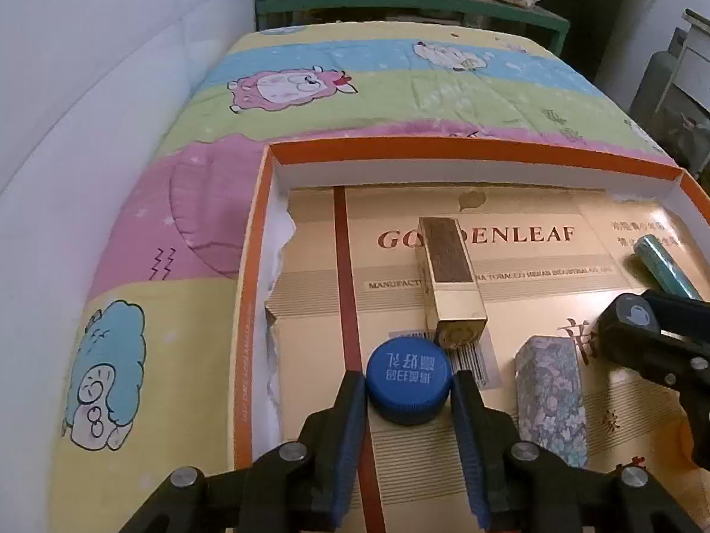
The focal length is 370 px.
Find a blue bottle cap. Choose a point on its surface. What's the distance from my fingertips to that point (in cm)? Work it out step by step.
Where the fingertips would meet: pixel (409, 383), depth ~ 13.1 cm
Blue bottle cap: pixel (409, 371), depth ~ 11.9 cm
Forward = object depth - fingertip depth = 11.9 - 13.1 = -1.2 cm
Right of the fingertips ~ 0.0 cm
Down from the fingertips ~ -0.7 cm
Total distance = sqrt(forward**2 + right**2 + down**2) = sqrt((-1.2)**2 + 0.0**2 + (-0.7)**2) = 1.4 cm
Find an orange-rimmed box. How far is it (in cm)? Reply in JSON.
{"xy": [340, 164], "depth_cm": 18.6}
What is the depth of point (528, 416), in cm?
11.6
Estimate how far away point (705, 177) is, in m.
0.948
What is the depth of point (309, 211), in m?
0.185
